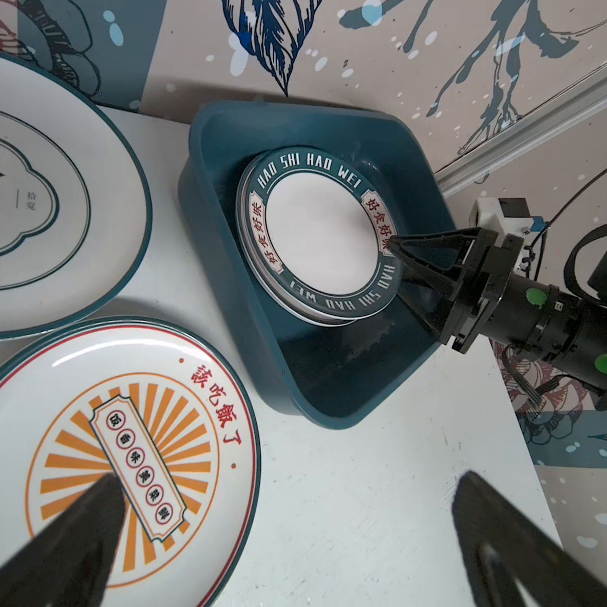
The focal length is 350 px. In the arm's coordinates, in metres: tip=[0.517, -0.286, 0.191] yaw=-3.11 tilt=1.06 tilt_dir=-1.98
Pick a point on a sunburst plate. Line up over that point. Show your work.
Sunburst plate: pixel (94, 459)
Where the gripper would land: (120, 480)
Error right in the image ~ -0.018 m
Error up in the image ~ 0.011 m
Image right, in the arm's axes = (cos(yaw), sin(yaw)) = (cos(-3.11), sin(-3.11)) = (-1.000, -0.032)
Image up, in the arm's axes = (-sin(yaw), cos(yaw)) = (0.032, -1.000)
Move = error right * image right + error up * image up = -0.018 * (-1.000, -0.032) + 0.011 * (0.032, -1.000) = (0.018, -0.010) m
New position = tip + move = (0.517, -0.286) + (0.018, -0.010) = (0.535, -0.296) m
Length of the move = sqrt(0.018**2 + (-0.010)**2) = 0.021 m
Lined up before moving (within 0.02 m)? 0.021 >= 0.02, so no
